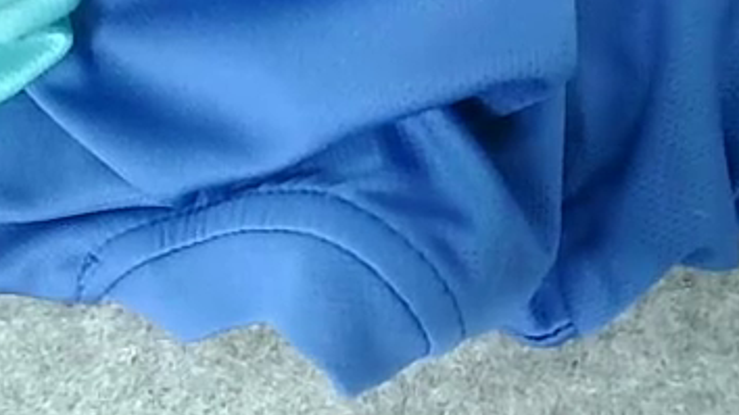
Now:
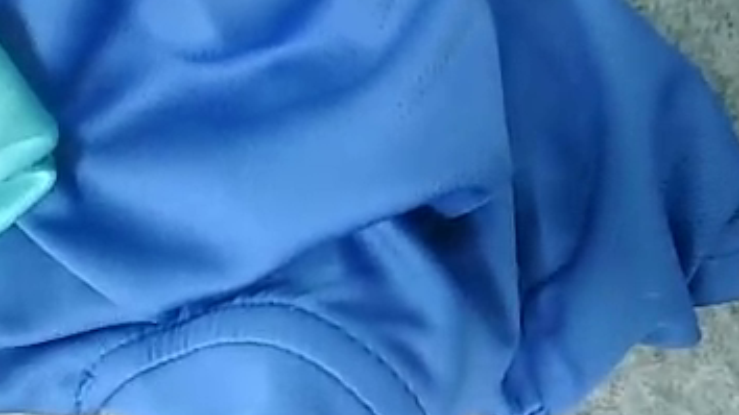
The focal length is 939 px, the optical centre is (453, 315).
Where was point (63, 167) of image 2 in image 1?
[80, 33]
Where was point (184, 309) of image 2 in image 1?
[202, 195]
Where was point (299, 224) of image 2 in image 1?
[342, 107]
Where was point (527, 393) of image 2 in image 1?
[555, 308]
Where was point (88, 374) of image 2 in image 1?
[93, 258]
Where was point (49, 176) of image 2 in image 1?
[65, 40]
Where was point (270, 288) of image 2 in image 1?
[300, 177]
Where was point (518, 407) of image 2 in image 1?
[545, 322]
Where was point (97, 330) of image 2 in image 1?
[103, 212]
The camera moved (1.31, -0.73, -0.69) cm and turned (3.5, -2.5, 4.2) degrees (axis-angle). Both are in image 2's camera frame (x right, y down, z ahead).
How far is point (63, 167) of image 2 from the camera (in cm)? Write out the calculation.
Same point in image 1: (80, 33)
Lens distortion: small
Corrected for the turn = (80, 33) rotated by (-3.5, 2.5, -4.2) degrees = (115, 124)
Parallax in x = 115 − 63 = 52 px
Pixels from centre = 115 − 453 = -338 px
Depth = (focal length × move right − pixels from centre × move ahead) / parallax = (939 × 1.31 − (-338) × (-0.69)) / 52 = (1230.09 − 233.22) / 52 = 996.87 / 52 = 19.2 cm
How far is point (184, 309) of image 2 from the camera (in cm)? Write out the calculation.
Same point in image 1: (202, 195)
Lens distortion: small
Corrected for the turn = (202, 195) rotated by (-3.5, 2.5, -4.2) degrees = (241, 271)
Parallax in x = 241 − 184 = 57 px
Pixels from centre = 241 − 453 = -212 px
Depth = (focal length × move right − pixels from centre × move ahead) / parallax = (939 × 1.31 − (-212) × (-0.69)) / 57 = (1230.09 − 146.28) / 57 = 1083.81 / 57 = 19.0 cm
